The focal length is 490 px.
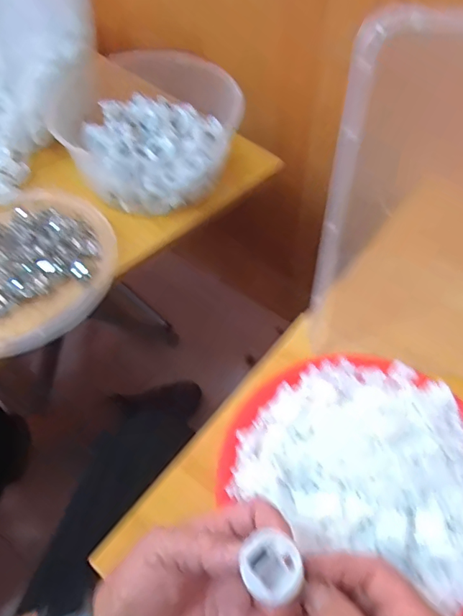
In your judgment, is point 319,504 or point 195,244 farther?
point 195,244

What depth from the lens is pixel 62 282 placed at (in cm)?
54.9

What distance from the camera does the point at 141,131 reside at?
2.052ft

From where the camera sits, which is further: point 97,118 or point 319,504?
point 97,118

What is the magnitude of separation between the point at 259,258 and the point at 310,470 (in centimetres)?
92.0

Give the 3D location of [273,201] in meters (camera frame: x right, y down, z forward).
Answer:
(0.105, -0.266, 1.220)

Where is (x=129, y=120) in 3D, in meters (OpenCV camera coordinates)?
(-0.128, -0.237, 0.615)

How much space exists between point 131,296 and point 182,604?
2.324 ft

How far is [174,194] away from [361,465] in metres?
0.378

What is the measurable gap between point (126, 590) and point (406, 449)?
232 millimetres

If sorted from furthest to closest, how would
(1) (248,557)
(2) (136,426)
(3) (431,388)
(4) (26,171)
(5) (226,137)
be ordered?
(2) (136,426), (4) (26,171), (5) (226,137), (3) (431,388), (1) (248,557)

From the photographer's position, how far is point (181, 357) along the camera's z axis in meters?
1.285

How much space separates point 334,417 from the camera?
40.7cm

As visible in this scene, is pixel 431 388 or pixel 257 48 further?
pixel 257 48

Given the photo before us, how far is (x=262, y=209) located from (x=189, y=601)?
3.392ft

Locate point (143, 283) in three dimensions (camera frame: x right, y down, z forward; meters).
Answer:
(-0.214, -0.058, 1.186)

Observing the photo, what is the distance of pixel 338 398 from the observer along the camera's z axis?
1.382 ft

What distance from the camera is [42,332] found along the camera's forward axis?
1.649 feet

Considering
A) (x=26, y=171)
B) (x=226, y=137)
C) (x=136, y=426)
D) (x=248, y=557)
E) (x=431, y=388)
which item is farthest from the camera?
(x=136, y=426)

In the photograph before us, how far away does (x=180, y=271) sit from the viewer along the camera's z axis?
122.1cm

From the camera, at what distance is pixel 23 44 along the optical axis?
0.686 m

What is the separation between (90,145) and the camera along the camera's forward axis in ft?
2.126

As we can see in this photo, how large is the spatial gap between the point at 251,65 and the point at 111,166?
0.719 metres
